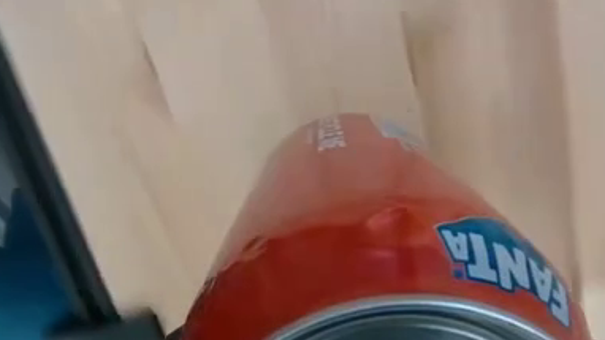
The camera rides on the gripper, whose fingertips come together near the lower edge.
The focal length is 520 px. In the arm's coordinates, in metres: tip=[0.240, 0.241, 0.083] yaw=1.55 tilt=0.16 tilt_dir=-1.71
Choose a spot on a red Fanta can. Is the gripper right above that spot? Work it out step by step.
Red Fanta can: at (385, 326)
Going straight down, the gripper lands at: (375, 335)
Error right in the image ≈ 0.004 m
Error up in the image ≈ 0.024 m
Image right, in the arm's axes = (cos(yaw), sin(yaw)) = (cos(1.55), sin(1.55)) = (0.021, 1.000)
Image up, in the arm's axes = (-sin(yaw), cos(yaw)) = (-1.000, 0.021)
Move = error right * image right + error up * image up = 0.004 * (0.021, 1.000) + 0.024 * (-1.000, 0.021) = (-0.024, 0.005) m
Target = tip + move = (0.240, 0.241) + (-0.024, 0.005) = (0.216, 0.246) m
Length of the move = sqrt((-0.024)^2 + 0.005^2) = 0.025 m
Lined up (within 0.02 m)? 0.025 >= 0.02, so no
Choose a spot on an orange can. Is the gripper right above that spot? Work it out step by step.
Orange can: at (360, 226)
Going straight down, the gripper lands at: (375, 335)
Error right in the image ≈ -0.001 m
Error up in the image ≈ 0.033 m
Image right, in the arm's axes = (cos(yaw), sin(yaw)) = (cos(1.55), sin(1.55)) = (0.021, 1.000)
Image up, in the arm's axes = (-sin(yaw), cos(yaw)) = (-1.000, 0.021)
Move = error right * image right + error up * image up = -0.001 * (0.021, 1.000) + 0.033 * (-1.000, 0.021) = (-0.033, 0.000) m
Target = tip + move = (0.240, 0.241) + (-0.033, 0.000) = (0.207, 0.241) m
Length of the move = sqrt((-0.033)^2 + 0.000^2) = 0.033 m
Lined up (within 0.02 m)? 0.033 >= 0.02, so no
